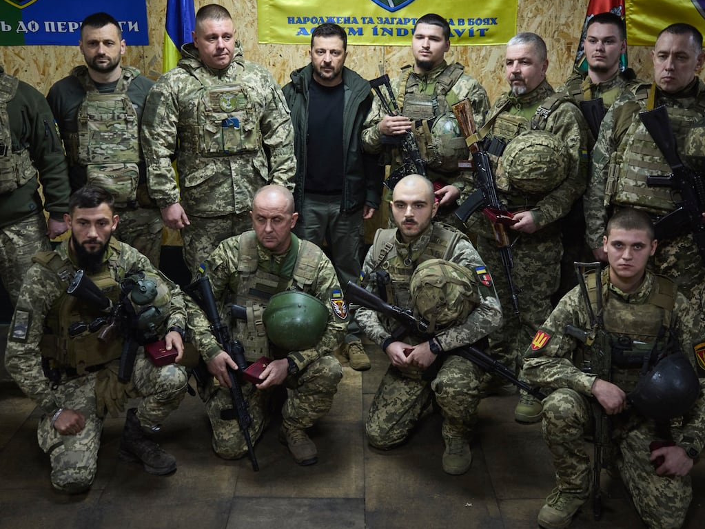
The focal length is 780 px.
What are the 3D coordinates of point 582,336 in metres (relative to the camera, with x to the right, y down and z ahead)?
(1.07, 0.33, 3.65)

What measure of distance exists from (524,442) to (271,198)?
1954 millimetres

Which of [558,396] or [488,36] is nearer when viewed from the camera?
[558,396]

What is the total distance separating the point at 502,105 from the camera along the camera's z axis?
4.81m

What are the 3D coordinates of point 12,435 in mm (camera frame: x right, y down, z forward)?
(-1920, 965, 4413)

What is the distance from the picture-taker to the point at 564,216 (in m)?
4.71

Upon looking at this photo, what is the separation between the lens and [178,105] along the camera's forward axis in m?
4.81

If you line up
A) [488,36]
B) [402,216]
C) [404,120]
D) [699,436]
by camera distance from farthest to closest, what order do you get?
1. [488,36]
2. [404,120]
3. [402,216]
4. [699,436]

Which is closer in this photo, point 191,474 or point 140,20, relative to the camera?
point 191,474

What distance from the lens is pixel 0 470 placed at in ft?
13.3

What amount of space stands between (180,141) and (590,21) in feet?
8.80

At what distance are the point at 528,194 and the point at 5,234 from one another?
3.06m

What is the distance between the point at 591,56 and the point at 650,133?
0.90 metres

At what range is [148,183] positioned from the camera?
482 cm

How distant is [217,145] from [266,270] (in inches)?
41.0

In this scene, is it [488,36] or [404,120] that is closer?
[404,120]

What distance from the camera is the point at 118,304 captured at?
3.99 meters

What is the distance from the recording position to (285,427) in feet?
14.0

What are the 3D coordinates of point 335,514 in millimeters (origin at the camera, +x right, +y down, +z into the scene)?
(-79, 1183, 3725)

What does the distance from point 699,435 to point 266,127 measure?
3.05m

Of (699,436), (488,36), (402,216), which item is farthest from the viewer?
(488,36)

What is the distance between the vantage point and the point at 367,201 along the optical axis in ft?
17.9

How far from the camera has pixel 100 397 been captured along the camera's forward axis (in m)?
4.09
